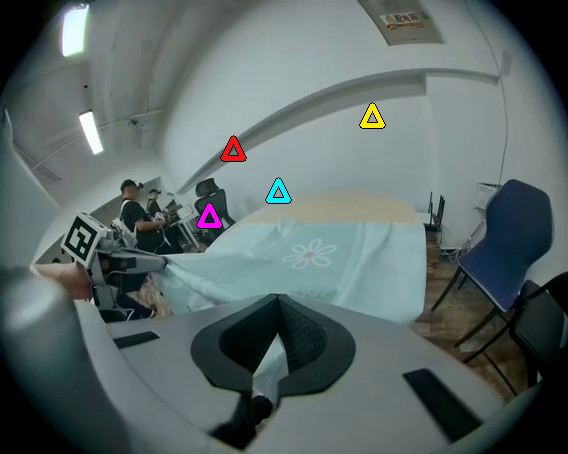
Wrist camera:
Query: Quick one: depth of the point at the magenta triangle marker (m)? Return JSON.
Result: {"estimate_m": 1.60}
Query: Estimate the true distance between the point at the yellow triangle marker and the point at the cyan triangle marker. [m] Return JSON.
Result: {"estimate_m": 1.18}
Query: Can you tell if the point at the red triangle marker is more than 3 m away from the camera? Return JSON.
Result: {"estimate": false}
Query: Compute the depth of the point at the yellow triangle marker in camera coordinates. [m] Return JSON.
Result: {"estimate_m": 0.72}
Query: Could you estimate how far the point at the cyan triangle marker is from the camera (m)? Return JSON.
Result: {"estimate_m": 1.56}
